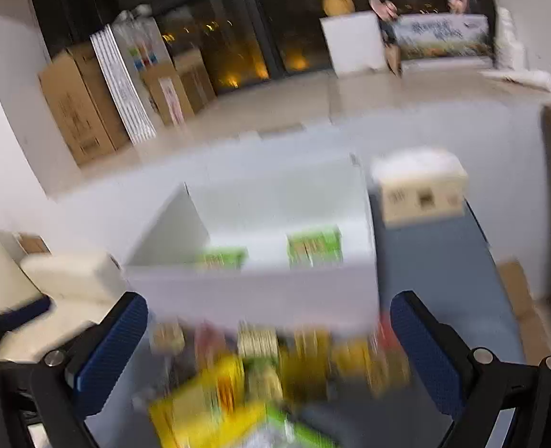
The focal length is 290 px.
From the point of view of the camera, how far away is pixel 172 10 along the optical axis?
848 mm

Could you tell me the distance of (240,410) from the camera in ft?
0.751

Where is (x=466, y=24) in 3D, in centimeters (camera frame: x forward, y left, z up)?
(53.1, -53.0, 53.1)

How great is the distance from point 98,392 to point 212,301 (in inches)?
9.58

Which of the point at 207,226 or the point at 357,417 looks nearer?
the point at 357,417

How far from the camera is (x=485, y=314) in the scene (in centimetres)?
26.1

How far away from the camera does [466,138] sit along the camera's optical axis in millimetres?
462

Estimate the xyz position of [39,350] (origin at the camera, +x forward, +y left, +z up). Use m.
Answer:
(0.717, 0.829, -0.465)

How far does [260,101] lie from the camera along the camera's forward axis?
757mm

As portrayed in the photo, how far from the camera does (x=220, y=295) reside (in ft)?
0.963

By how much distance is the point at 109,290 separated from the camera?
846 mm

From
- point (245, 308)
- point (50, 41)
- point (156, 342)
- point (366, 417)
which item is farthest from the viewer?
point (50, 41)

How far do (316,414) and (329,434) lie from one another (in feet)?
0.086

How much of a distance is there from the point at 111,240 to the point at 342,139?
2.420ft

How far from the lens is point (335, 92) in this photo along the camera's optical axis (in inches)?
25.21

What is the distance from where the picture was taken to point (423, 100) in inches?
18.49

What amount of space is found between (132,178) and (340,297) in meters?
0.590

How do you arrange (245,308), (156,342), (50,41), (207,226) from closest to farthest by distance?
(245,308) → (156,342) → (207,226) → (50,41)

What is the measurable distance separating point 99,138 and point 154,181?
37.3cm

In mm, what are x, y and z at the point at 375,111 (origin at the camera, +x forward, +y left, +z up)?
(479, -181, 199)

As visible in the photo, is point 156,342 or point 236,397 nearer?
point 236,397

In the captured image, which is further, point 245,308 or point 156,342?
point 156,342

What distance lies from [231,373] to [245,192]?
279mm
